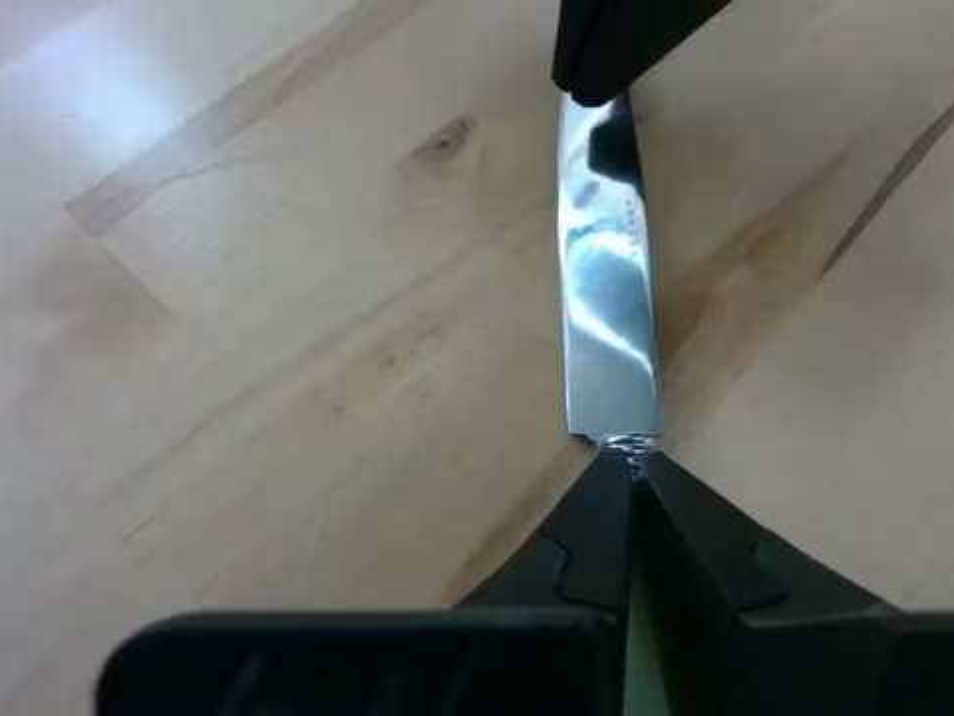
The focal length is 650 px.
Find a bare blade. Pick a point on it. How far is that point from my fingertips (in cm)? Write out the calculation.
Where the fingertips would meet: pixel (633, 476), depth ~ 11.0 cm
Bare blade: pixel (605, 269), depth ~ 13.3 cm
Forward = object depth - fingertip depth = 13.3 - 11.0 = 2.3 cm
Right of the fingertips ~ -0.4 cm
Down from the fingertips ~ -3.8 cm
Straight-line distance = sqrt(forward**2 + right**2 + down**2) = sqrt(2.3**2 + (-0.4)**2 + (-3.8)**2) = 4.5 cm
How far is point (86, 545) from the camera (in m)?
0.113
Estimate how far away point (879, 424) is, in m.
0.127
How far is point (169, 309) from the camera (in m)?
0.130
